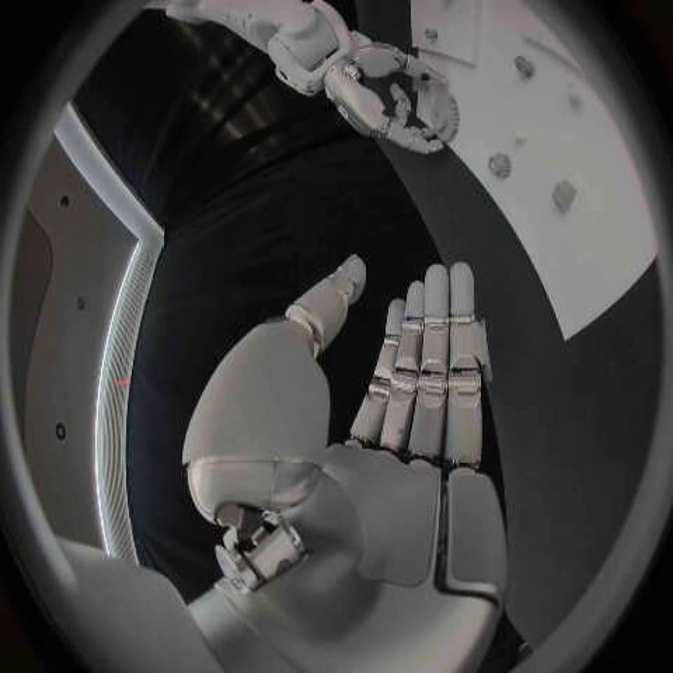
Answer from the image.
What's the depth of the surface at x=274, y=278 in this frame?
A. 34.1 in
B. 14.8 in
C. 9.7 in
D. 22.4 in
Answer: A
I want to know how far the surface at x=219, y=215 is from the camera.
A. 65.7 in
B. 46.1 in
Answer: B
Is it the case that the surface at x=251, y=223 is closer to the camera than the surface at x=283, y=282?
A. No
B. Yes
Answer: A
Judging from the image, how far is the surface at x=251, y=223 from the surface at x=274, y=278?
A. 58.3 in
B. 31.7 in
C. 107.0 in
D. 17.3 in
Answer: D
